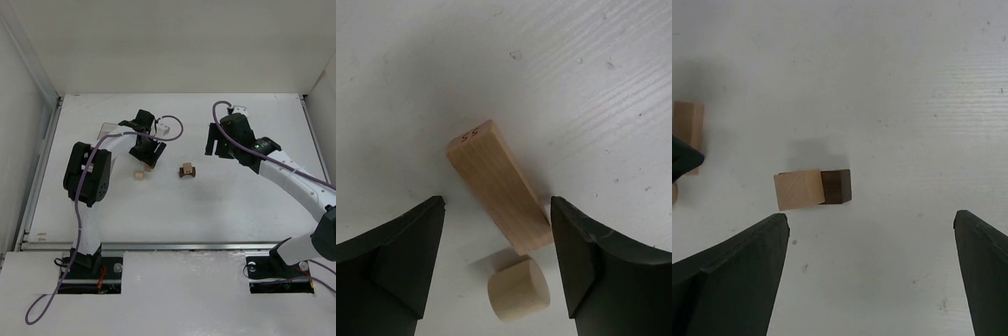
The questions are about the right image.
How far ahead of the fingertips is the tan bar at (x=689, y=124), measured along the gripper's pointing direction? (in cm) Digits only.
18.1
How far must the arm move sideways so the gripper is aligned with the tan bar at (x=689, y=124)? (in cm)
19.1 to the left
